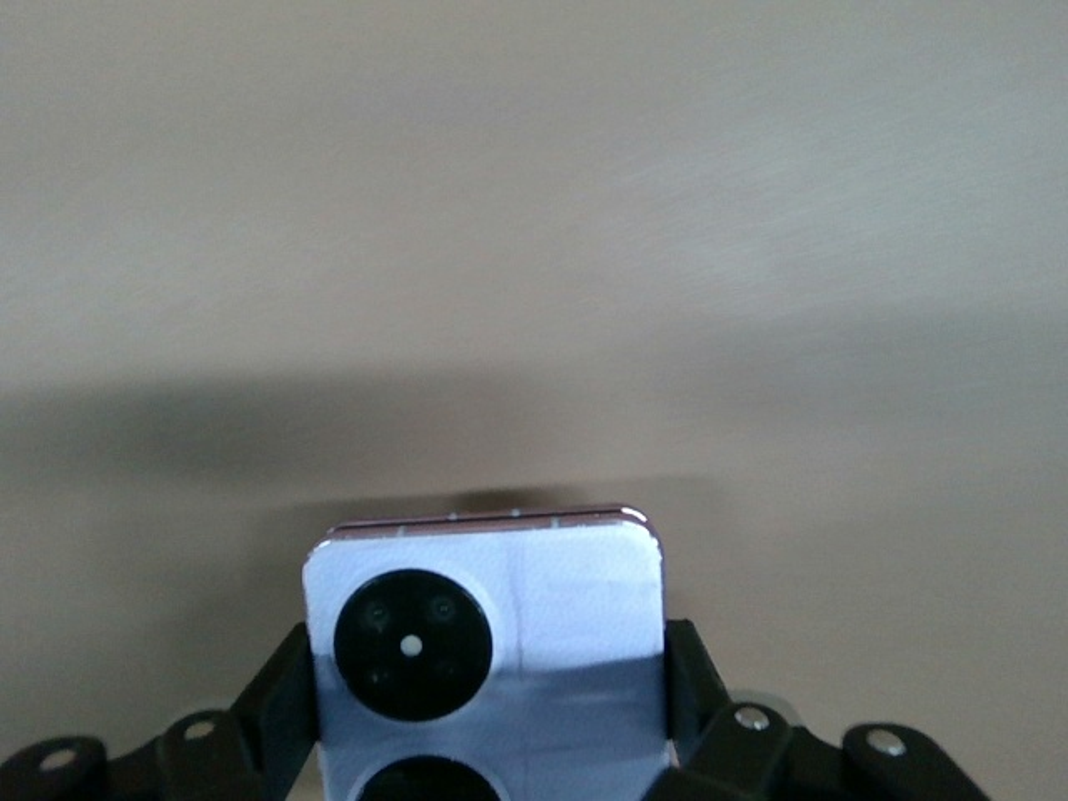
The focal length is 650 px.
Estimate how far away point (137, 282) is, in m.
0.174
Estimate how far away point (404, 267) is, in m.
0.174
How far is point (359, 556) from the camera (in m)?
0.127
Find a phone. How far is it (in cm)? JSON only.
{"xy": [488, 646], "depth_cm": 12.8}
